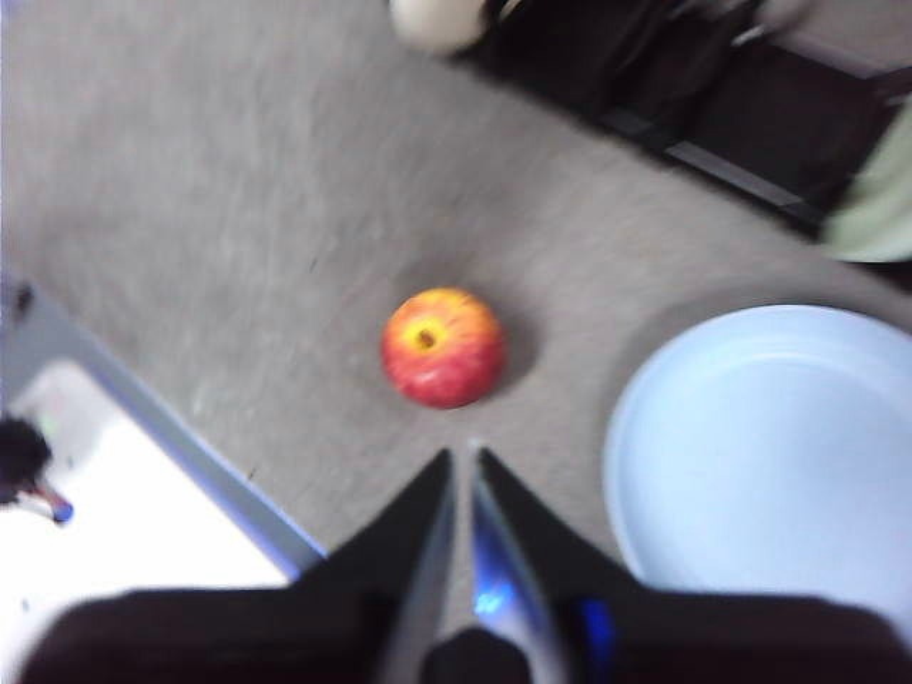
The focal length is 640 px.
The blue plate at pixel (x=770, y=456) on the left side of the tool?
Nope.
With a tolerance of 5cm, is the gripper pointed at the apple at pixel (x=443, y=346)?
Nope.
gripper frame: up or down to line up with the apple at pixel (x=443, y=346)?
To aim directly at the apple at pixel (x=443, y=346), the end effector must shift, in its own frame, down.
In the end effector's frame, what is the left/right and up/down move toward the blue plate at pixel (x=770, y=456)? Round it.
It's 17cm right and 12cm down in the gripper's frame.
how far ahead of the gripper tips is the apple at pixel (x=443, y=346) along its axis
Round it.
23cm.
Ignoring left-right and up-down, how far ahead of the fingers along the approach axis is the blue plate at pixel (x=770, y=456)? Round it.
The blue plate at pixel (x=770, y=456) is 20cm ahead.
